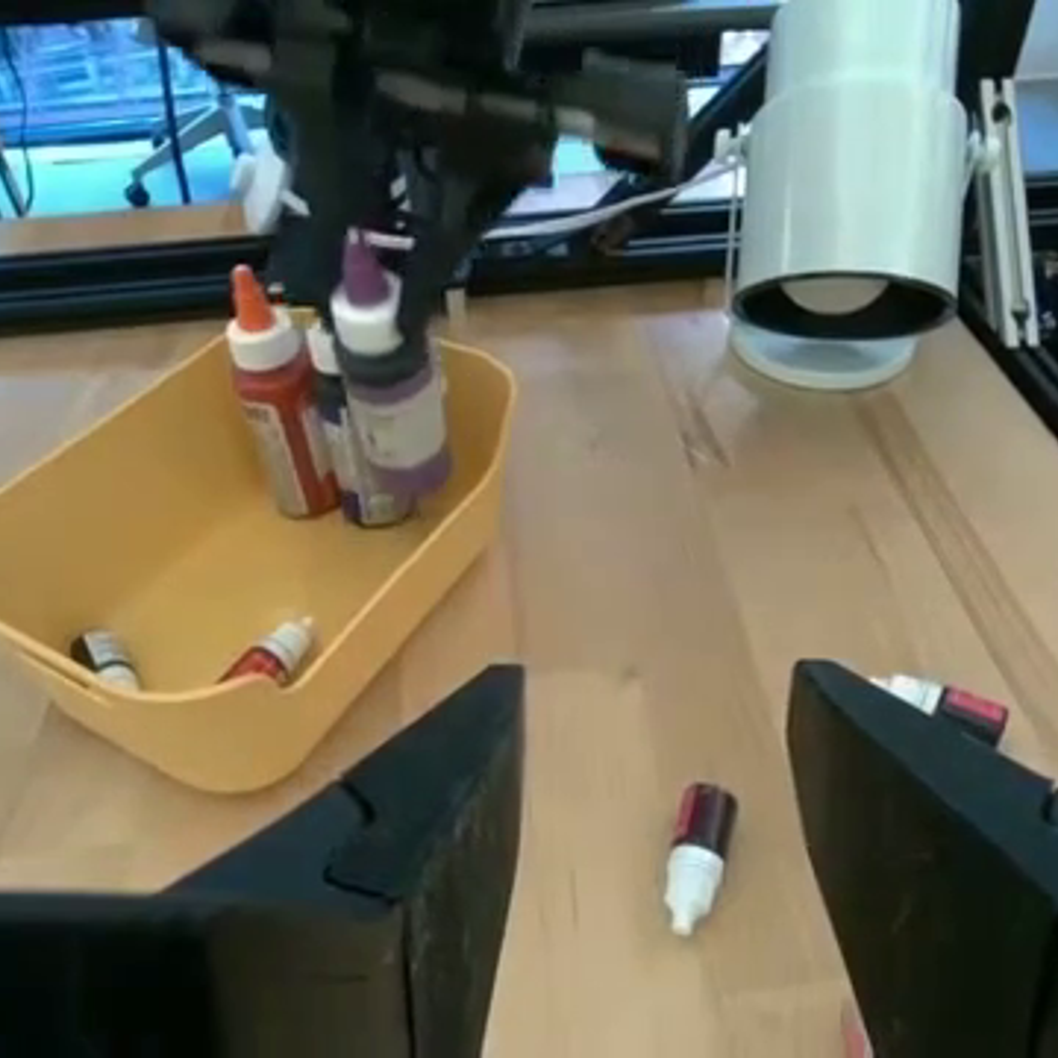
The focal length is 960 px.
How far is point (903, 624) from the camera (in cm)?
38.9
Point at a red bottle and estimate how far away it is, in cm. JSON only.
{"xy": [263, 339], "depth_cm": 37.9}
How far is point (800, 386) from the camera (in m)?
0.513
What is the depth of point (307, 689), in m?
0.320
